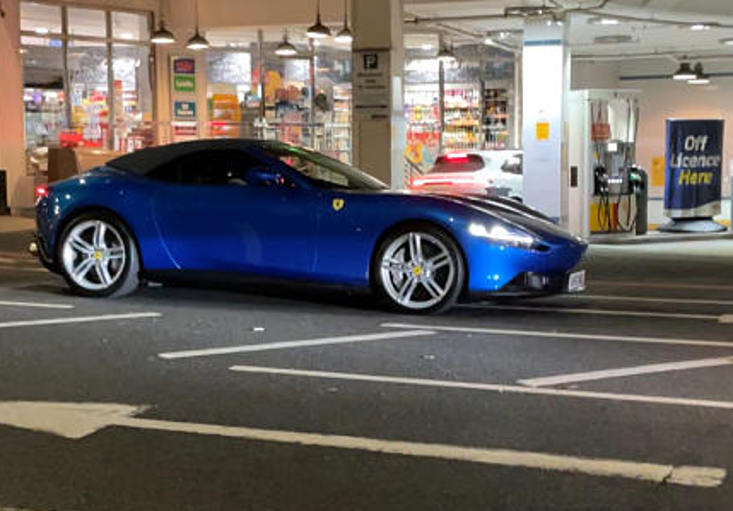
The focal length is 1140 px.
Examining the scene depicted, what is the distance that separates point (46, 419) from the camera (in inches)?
231

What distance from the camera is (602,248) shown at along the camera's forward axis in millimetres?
16766

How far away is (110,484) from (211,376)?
6.84ft

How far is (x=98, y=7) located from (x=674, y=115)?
21606 mm

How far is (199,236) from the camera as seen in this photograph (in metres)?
9.72

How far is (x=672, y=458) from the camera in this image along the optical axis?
17.4ft

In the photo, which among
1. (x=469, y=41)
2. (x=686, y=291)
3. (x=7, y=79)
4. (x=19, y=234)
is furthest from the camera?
(x=469, y=41)

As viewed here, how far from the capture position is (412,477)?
499 centimetres

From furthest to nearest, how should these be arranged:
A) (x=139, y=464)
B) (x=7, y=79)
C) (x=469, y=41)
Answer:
(x=469, y=41) → (x=7, y=79) → (x=139, y=464)

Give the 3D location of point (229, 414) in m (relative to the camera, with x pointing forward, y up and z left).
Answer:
(6.04, -0.85, 0.73)

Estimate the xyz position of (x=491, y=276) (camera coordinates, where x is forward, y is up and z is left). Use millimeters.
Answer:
(9037, -162, -980)

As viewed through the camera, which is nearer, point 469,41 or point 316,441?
point 316,441

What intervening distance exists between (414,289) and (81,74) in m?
15.3

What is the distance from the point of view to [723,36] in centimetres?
2984

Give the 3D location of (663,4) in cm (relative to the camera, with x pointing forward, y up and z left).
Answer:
(2302, 497, -588)

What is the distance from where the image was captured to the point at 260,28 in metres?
25.4

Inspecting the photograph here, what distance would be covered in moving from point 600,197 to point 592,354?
1305 cm

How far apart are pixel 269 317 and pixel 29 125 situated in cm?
1357

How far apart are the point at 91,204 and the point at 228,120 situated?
1731 cm

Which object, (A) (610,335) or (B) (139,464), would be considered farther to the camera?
(A) (610,335)

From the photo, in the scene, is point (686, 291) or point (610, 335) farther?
point (686, 291)

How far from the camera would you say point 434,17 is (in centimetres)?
2398

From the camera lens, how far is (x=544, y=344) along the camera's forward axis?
8059 mm
